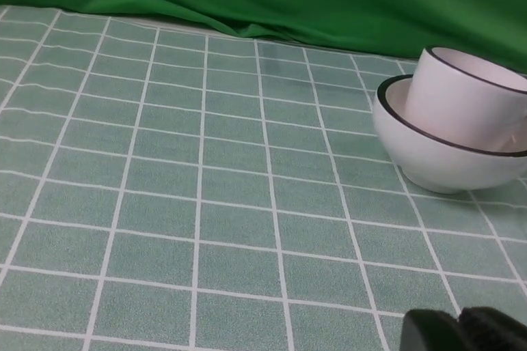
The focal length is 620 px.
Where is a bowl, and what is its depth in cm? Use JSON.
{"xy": [448, 168], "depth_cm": 38.7}
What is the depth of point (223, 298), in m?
0.314
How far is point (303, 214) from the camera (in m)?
0.385
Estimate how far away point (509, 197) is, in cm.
44.0
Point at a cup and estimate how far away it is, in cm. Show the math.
Location: (472, 97)
Opposite edges: (412, 78), (522, 122)
Size in the image = √((522 − 412)² + (122 − 78)²) = 118 px
Real size ≈ 7.2 cm
Depth = focal length × real size / size in the image = 620 × 7.2 / 118 = 37.8 cm
